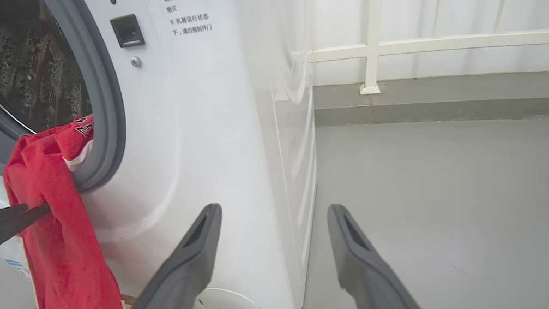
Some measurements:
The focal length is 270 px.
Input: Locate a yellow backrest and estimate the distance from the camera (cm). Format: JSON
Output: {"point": null, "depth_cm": null}
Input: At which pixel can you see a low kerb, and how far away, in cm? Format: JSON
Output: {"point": [372, 107], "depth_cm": 99.7}
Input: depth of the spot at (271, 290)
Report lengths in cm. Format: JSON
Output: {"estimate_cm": 34.0}
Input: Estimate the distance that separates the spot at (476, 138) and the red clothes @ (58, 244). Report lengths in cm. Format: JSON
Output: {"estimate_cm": 104.9}
